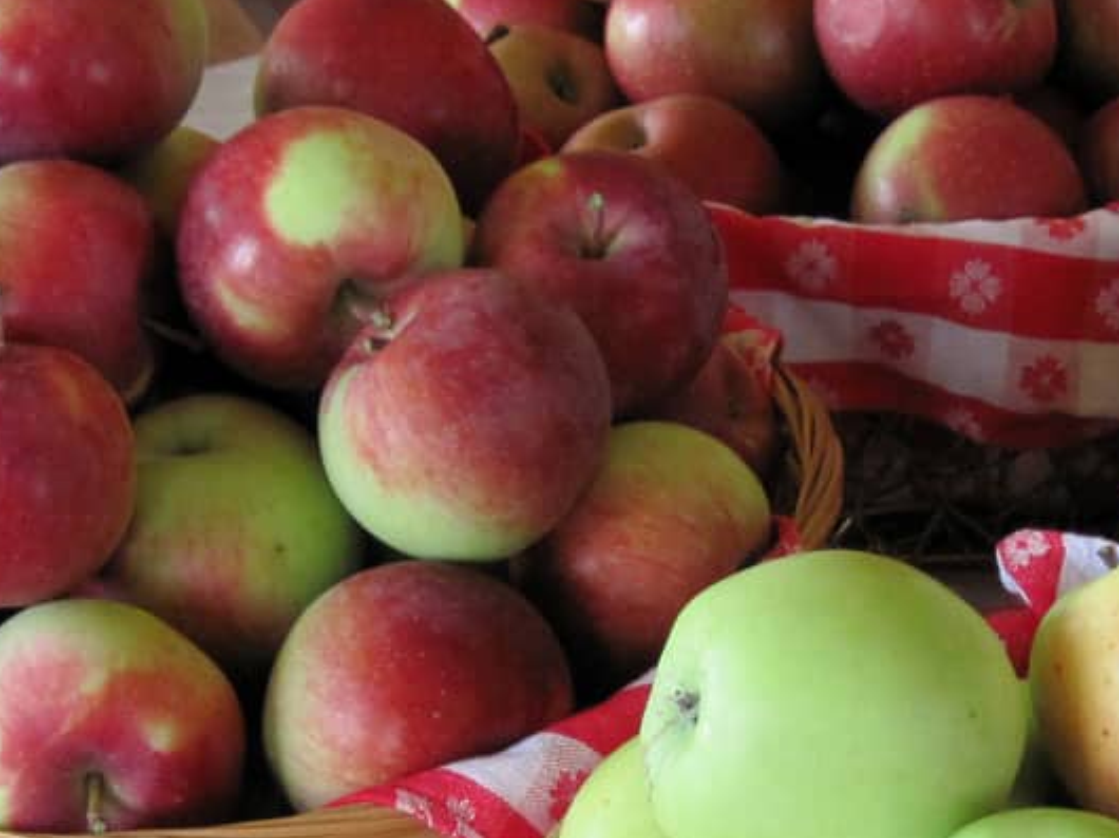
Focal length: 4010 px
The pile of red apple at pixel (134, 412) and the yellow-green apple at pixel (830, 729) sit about 0.332 meters from each other.
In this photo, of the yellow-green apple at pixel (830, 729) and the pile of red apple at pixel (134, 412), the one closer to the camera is the yellow-green apple.
